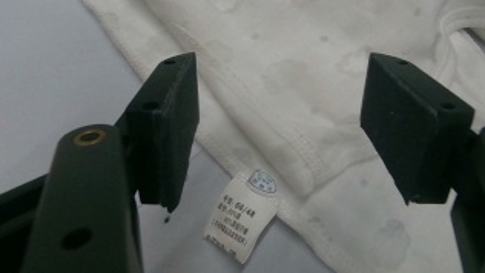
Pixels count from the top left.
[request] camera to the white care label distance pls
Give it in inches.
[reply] 5 inches
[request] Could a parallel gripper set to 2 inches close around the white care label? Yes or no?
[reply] Yes
